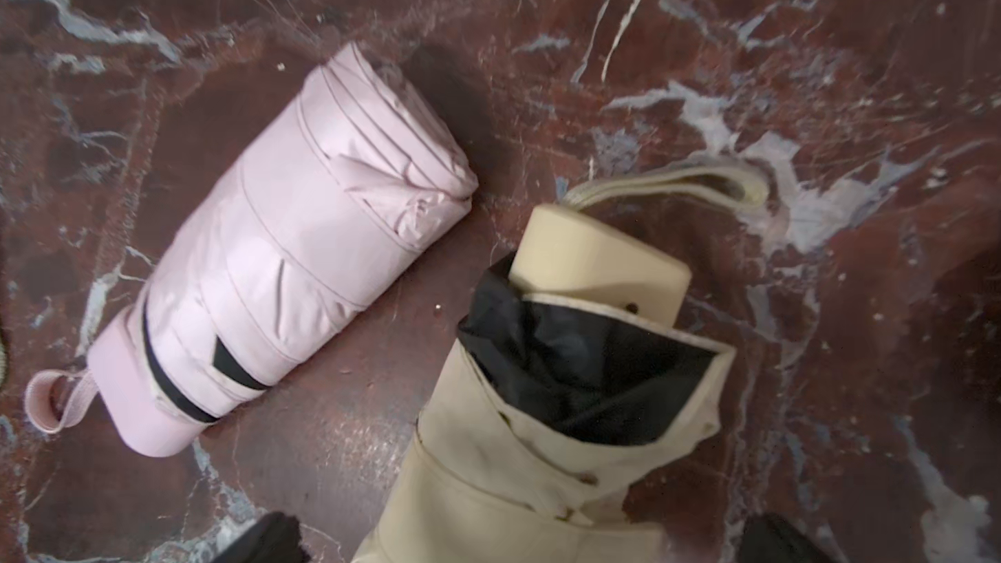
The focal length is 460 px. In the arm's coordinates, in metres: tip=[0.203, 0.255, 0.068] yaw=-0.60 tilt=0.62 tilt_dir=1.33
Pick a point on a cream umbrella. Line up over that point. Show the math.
Cream umbrella: pixel (539, 424)
Where the gripper would land: (537, 505)
Offset right in the image ~ 0.003 m
Offset up in the image ~ 0.019 m
Image right, in the arm's axes = (cos(yaw), sin(yaw)) = (cos(-0.60), sin(-0.60)) = (0.825, -0.565)
Image up, in the arm's axes = (-sin(yaw), cos(yaw)) = (0.565, 0.825)
Move = offset right * image right + offset up * image up = 0.003 * (0.825, -0.565) + 0.019 * (0.565, 0.825) = (0.013, 0.014) m
Target = tip + move = (0.203, 0.255) + (0.013, 0.014) = (0.216, 0.269) m
Distance to move = sqrt(0.013**2 + 0.014**2) = 0.019 m
Lined up before the move (within 0.02 m)? 0.019 < 0.02, so yes
